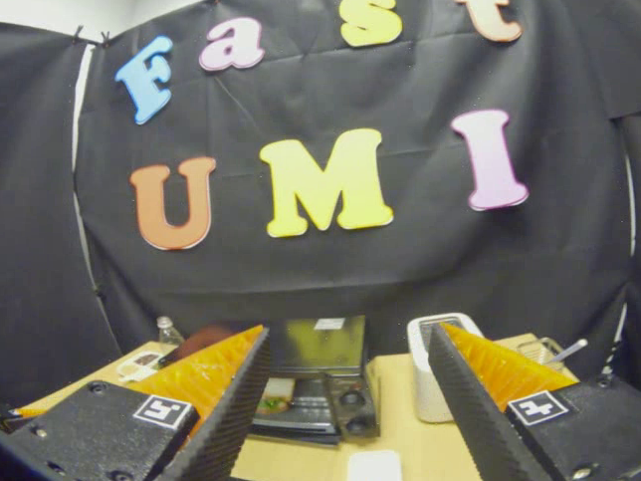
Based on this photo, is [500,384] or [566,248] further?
[566,248]

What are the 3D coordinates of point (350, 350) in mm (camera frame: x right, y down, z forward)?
(47, 202, 492)

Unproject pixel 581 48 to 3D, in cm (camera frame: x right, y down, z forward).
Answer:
(85.4, -67.8, 58.7)

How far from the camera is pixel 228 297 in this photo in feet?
3.025

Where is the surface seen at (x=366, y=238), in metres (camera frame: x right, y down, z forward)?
(0.129, -0.005, 0.895)

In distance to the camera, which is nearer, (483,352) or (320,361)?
(483,352)

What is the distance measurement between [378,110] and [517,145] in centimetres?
41.9

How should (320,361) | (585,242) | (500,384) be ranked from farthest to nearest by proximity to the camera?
1. (585,242)
2. (320,361)
3. (500,384)

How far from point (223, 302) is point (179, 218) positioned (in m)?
0.313

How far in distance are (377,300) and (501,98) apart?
2.489 feet

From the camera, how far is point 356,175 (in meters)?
0.866

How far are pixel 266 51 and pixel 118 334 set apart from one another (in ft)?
3.870

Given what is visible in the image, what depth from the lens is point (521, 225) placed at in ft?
2.594

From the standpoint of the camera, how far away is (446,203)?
2.708 ft

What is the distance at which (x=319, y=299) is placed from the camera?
35.99 inches

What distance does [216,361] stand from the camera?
0.119 m

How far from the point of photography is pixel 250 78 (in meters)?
0.846

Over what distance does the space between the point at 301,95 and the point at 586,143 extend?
0.897 m

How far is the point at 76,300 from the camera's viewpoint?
0.881 meters

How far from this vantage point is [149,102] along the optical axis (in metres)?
0.862

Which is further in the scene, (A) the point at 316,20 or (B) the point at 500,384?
(A) the point at 316,20

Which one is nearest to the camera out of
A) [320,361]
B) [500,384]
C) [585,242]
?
[500,384]

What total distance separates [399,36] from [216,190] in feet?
2.560
